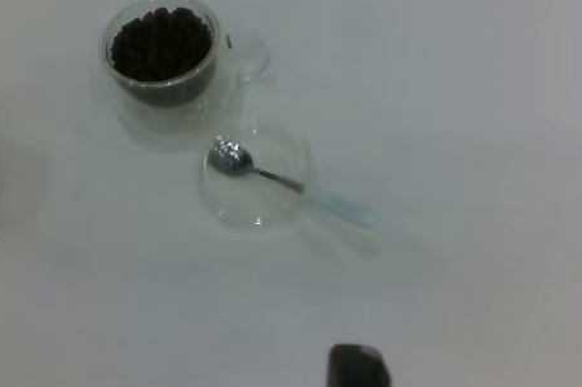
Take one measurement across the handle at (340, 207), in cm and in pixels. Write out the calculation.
Real span ≈ 5.3 cm
Edges: (305, 192), (375, 222)
Apparent span = √((375 − 305)² + (222 − 192)²) = 76 px
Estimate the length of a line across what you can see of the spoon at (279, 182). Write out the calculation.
Real span ≈ 13.1 cm
Edges: (210, 148), (368, 227)
Apparent span = √((368 − 210)² + (227 − 148)²) = 177 px
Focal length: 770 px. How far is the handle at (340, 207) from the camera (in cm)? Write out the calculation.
Distance from the camera = focal length × real span / apparent span = 770 × 5.3 / 76 = 53.7 cm
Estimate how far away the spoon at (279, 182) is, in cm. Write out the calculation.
Distance from the camera = focal length × real span / apparent span = 770 × 13.1 / 177 = 57.0 cm
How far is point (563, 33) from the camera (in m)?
0.597
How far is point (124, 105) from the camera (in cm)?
61.3
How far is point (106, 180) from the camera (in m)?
0.578
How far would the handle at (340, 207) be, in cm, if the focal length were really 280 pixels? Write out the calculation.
Distance from the camera = focal length × real span / apparent span = 280 × 5.3 / 76 = 19.5 cm
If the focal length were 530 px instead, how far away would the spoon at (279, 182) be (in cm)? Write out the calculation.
Distance from the camera = focal length × real span / apparent span = 530 × 13.1 / 177 = 39.2 cm
